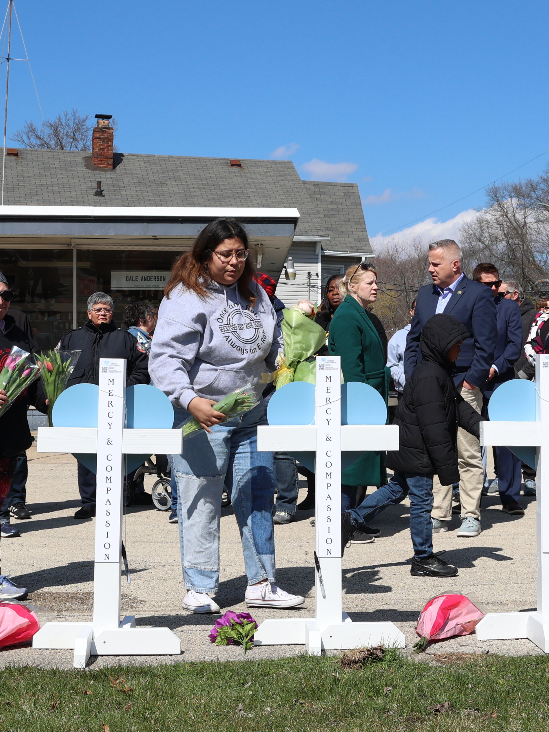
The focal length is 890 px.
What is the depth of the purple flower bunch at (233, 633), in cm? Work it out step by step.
Endpoints: (211, 629), (253, 643)
Real size: about 21.3 cm
Size in pixels = sqrt((253 - 211)^2 + (643 - 629)^2) = 44 px
Depth = focal length * real size / size in pixels = 890 * 21.3 / 44 = 430.8 cm
